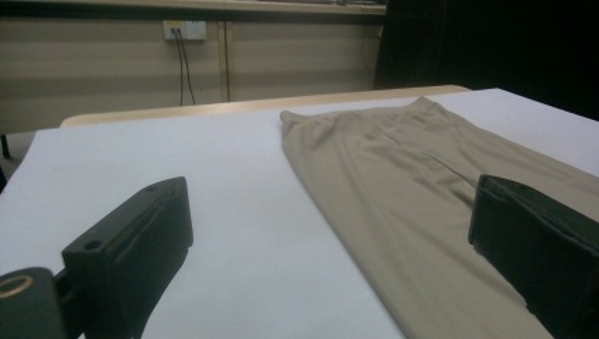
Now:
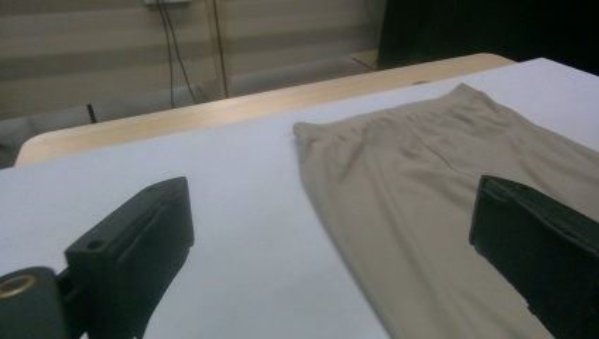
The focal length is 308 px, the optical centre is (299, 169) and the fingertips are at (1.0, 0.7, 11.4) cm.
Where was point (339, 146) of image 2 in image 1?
[315, 127]
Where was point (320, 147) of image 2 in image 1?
[299, 127]
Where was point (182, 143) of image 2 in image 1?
[189, 121]
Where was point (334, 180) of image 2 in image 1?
[308, 147]
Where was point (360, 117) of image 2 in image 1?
[335, 112]
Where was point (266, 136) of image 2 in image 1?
[258, 121]
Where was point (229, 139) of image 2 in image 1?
[227, 121]
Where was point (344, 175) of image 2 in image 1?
[316, 146]
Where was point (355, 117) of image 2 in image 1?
[330, 112]
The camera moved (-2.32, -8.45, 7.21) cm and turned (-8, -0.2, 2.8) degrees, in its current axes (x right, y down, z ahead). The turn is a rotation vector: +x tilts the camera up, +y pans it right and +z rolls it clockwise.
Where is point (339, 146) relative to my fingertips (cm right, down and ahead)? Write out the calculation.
In image 1: (315, 127)
Lens distortion: small
With the camera's turn undone = (315, 127) rotated by (8, 0.2, -2.8) degrees = (313, 81)
Shift in y = 81 - 146 = -65 px
Pixels from centre = 81 - 169 = -88 px
Depth = (focal length * move down - pixels from centre * move ahead) / shift = (308 * (-8.45) - (-88) * 7.21) / (-65) = (-2602.6 - (-634.48)) / (-65) = -1968.12 / (-65) = 30.3 cm
Right of the camera = (x - centre x) * depth / focal length = (339 - 299) * 30.3 / 308 = 3.9 cm
Down from the camera = (y - centre y) * depth / focal length = (146 - 169) * 30.3 / 308 = -2.3 cm
From the fingertips = (right, down, depth) - fingertips = (3.9, -2.3, 30.3) - (1.0, 0.7, 11.4) = (2.9, -3.0, 18.9) cm
Is that point where the fingertips would close? no
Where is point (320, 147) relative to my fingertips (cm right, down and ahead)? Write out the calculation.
In image 1: (299, 127)
Lens distortion: small
With the camera's turn undone = (299, 127) rotated by (8, 0.2, -2.8) degrees = (297, 82)
Shift in y = 82 - 147 = -65 px
Pixels from centre = 82 - 169 = -87 px
Depth = (focal length * move down - pixels from centre * move ahead) / shift = (308 * (-8.45) - (-87) * 7.21) / (-65) = (-2602.6 - (-627.27)) / (-65) = -1975.33 / (-65) = 30.4 cm
Right of the camera = (x - centre x) * depth / focal length = (320 - 299) * 30.4 / 308 = 2.1 cm
Down from the camera = (y - centre y) * depth / focal length = (147 - 169) * 30.4 / 308 = -2.2 cm
From the fingertips = (right, down, depth) - fingertips = (2.1, -2.2, 30.4) - (1.0, 0.7, 11.4) = (1.1, -2.9, 19.0) cm
Is that point where the fingertips would close? no
